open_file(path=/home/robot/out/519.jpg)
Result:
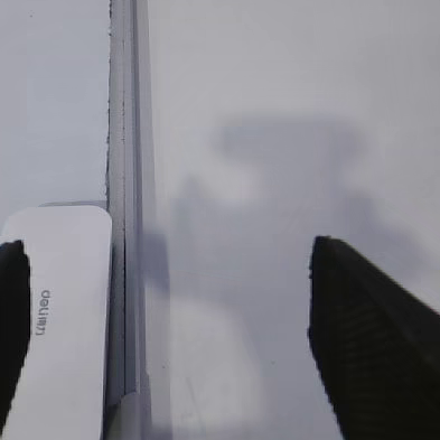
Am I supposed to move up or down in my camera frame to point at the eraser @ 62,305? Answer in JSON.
{"value": "down"}
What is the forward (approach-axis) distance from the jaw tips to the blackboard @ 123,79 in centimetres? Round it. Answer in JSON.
{"value_cm": 30}
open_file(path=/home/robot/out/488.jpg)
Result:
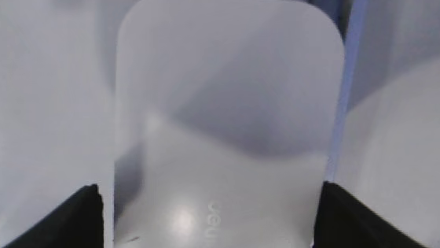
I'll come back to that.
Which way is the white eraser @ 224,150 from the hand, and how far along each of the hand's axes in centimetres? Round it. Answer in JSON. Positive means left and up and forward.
{"left_cm": -1, "up_cm": 2, "forward_cm": 0}
